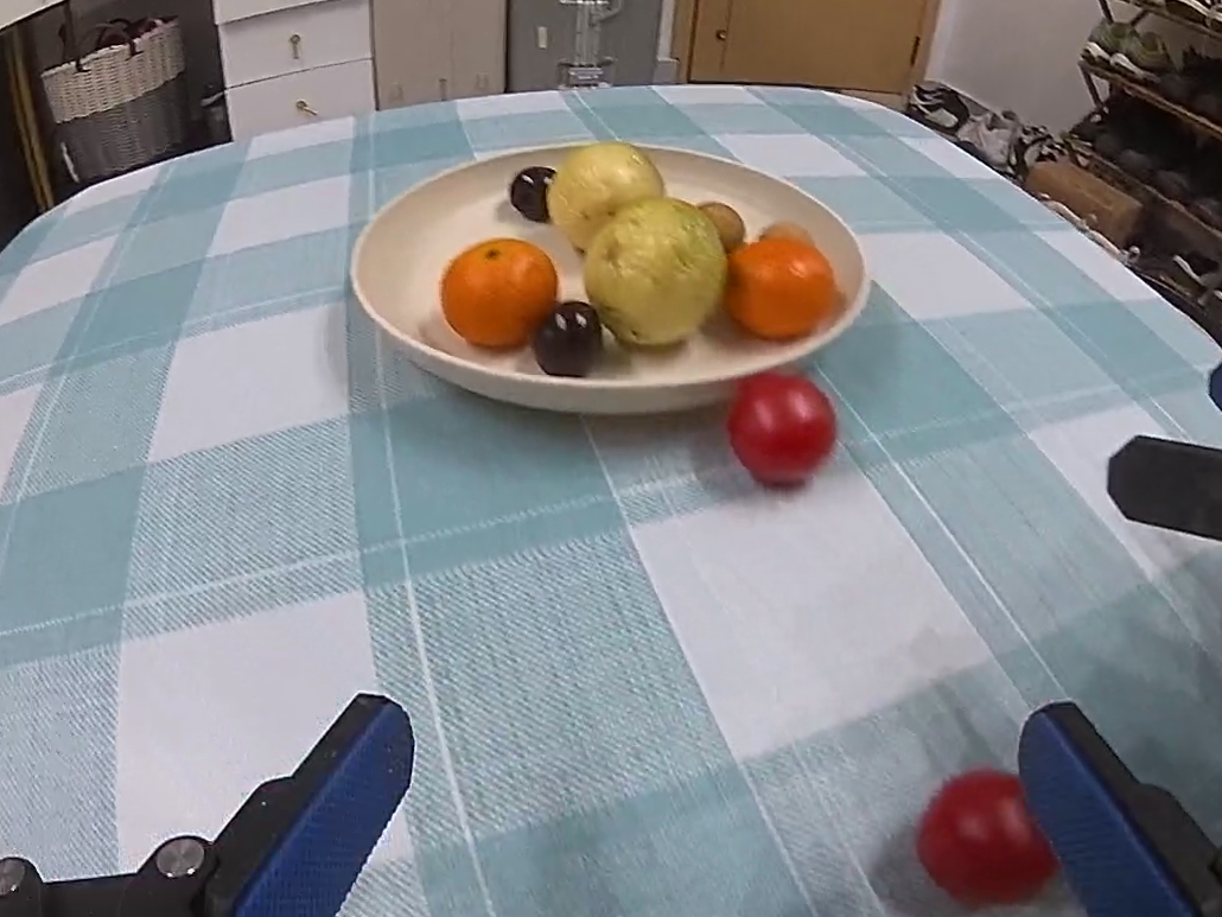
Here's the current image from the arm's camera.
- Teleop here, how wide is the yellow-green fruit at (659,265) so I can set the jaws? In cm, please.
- ~5.7 centimeters
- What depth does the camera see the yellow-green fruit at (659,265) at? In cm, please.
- ~25.7 centimeters
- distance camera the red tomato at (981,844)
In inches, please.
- ~5.5 inches
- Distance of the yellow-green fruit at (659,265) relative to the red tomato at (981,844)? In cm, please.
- ~21.4 centimeters
